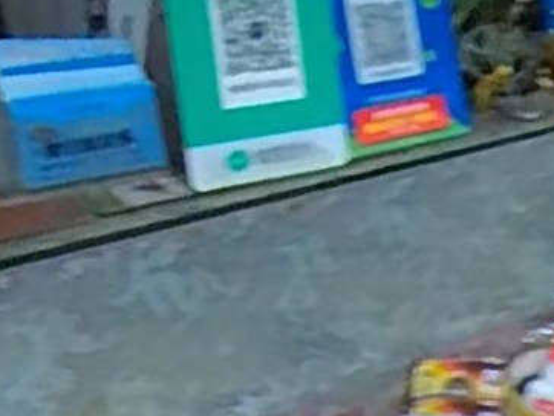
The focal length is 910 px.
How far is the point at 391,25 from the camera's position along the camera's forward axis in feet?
2.11

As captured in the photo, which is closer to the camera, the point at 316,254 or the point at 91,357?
the point at 91,357

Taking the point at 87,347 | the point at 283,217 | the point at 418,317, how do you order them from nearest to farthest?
the point at 87,347, the point at 283,217, the point at 418,317

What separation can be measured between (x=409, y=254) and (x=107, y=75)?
0.820 feet

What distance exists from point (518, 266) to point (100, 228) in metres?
0.36

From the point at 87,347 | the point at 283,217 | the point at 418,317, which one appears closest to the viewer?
the point at 87,347

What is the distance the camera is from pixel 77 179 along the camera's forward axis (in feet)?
1.91

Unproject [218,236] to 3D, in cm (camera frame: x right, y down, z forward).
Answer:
(-3.7, 1.8, 57.6)

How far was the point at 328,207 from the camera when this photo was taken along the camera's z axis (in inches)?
24.35

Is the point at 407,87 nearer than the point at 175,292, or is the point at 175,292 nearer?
the point at 175,292

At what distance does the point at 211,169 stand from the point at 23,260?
12.9cm

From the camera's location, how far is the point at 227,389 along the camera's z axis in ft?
2.03

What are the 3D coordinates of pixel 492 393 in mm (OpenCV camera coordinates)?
(143, 124, 610)

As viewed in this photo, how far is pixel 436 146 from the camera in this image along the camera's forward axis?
653mm

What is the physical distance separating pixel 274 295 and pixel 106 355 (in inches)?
4.93

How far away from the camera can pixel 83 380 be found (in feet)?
1.81

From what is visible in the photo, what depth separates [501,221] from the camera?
2.295 feet

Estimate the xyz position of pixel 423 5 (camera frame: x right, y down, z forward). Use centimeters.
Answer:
(10.6, -14.7, 65.8)

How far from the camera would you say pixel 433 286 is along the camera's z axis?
0.69 m

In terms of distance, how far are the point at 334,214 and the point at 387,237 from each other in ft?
0.17

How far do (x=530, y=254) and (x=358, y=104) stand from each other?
0.695ft

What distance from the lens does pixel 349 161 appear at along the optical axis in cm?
63.3

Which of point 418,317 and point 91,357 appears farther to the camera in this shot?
point 418,317
